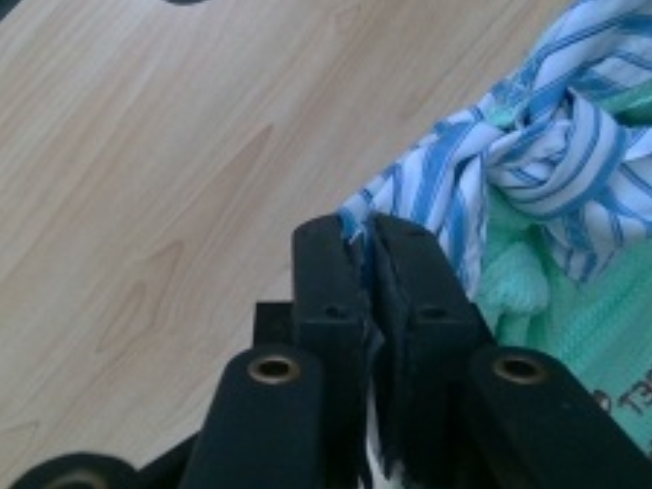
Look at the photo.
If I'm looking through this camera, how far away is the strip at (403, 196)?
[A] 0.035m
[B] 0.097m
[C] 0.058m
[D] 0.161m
B
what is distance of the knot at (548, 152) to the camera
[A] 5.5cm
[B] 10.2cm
B
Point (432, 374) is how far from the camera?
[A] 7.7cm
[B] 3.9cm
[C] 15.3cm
A
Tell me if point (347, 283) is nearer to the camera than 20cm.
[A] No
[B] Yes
B
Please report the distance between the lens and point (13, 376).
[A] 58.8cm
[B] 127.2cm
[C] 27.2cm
C
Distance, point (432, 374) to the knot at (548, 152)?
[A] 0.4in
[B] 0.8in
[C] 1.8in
C
